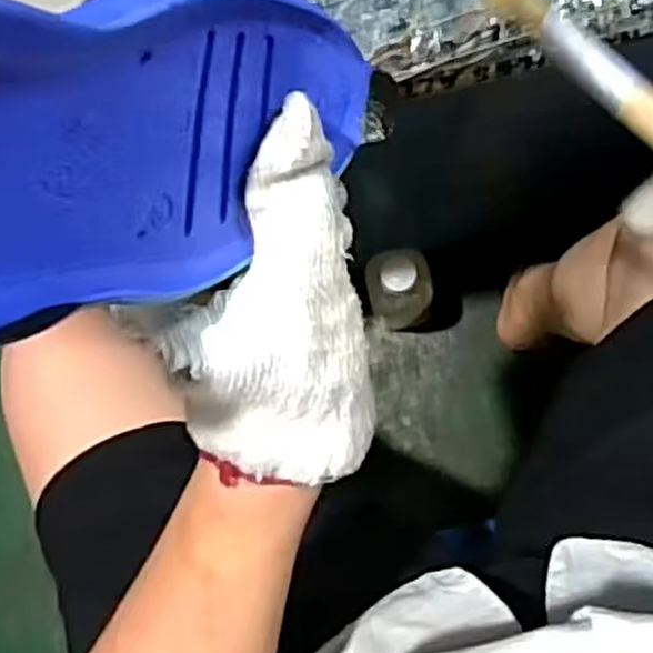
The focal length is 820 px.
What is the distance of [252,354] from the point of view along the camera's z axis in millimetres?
248

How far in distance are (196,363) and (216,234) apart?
0.04m

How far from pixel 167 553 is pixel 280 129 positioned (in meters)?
0.16

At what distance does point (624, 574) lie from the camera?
40.5 cm

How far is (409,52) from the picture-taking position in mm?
386

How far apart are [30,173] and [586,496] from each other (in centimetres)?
39.9

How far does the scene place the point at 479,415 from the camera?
0.99m

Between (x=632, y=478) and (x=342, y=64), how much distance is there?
0.33m

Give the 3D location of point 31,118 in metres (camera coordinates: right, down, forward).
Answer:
(-0.063, -0.045, 0.177)

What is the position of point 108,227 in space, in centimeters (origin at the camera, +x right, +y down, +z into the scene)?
(-5.3, -2.6, 20.7)

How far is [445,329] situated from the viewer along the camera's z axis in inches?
39.08

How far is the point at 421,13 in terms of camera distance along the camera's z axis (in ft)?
1.27

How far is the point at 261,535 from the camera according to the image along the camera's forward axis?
30.0 cm

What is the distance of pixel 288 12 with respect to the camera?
0.23m

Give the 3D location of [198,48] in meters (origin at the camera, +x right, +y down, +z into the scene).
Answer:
(-0.035, -0.075, 0.216)

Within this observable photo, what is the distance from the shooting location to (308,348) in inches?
10.00
